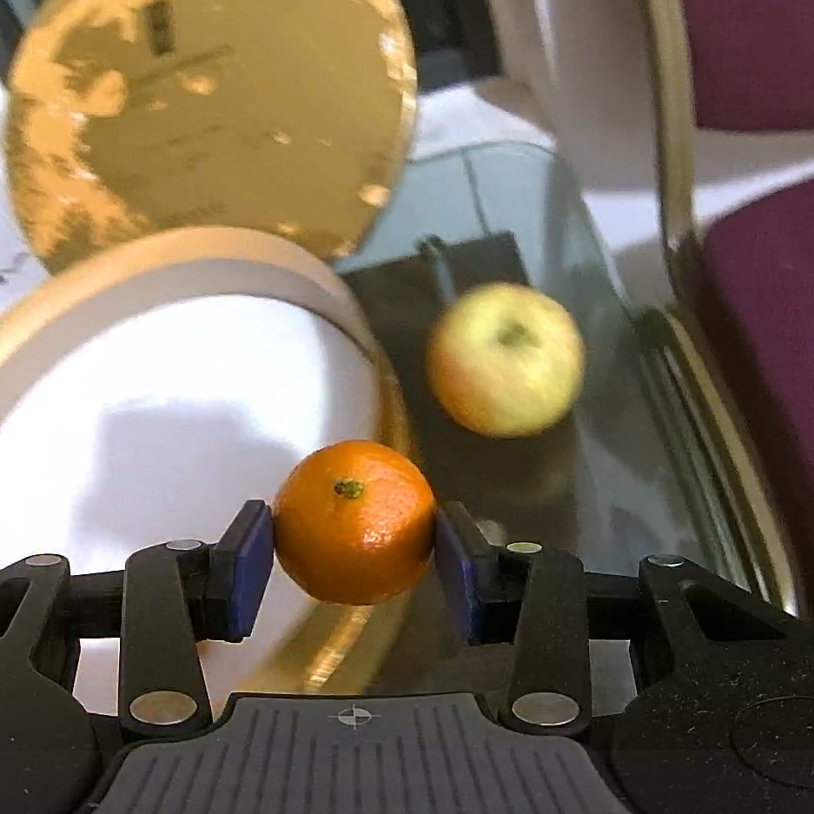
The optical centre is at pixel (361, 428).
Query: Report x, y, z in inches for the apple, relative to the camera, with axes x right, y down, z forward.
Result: (2.7, -0.5, 12.1)
